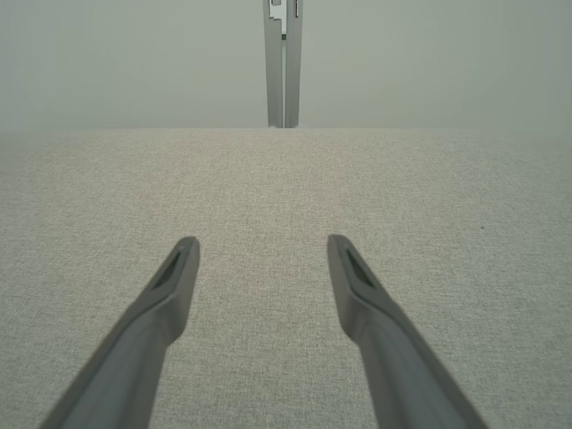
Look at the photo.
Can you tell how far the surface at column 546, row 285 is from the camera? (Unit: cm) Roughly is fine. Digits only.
27
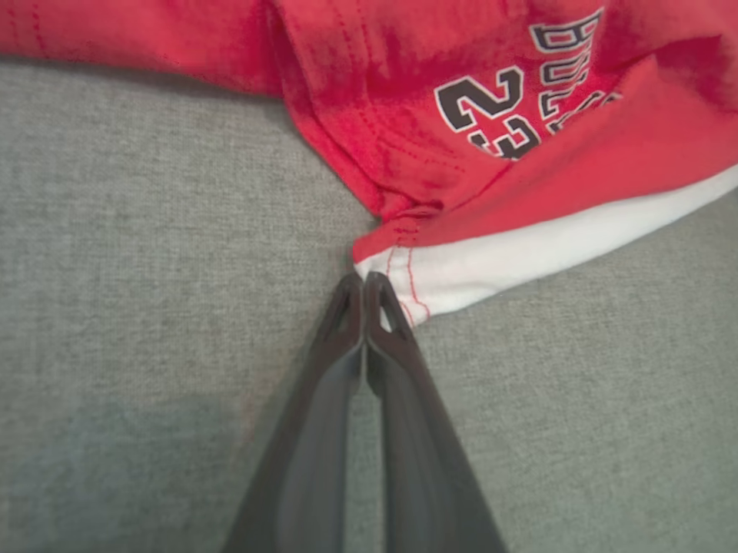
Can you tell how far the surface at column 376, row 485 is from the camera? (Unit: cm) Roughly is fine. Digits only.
9
